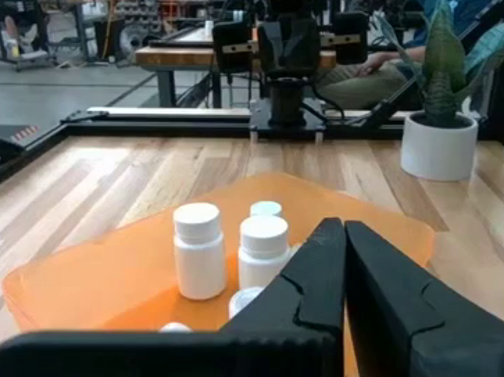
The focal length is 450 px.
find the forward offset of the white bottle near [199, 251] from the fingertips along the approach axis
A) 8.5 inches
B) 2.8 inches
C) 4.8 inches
A
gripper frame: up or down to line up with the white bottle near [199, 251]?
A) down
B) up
A
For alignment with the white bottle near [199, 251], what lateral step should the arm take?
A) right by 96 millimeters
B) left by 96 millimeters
B
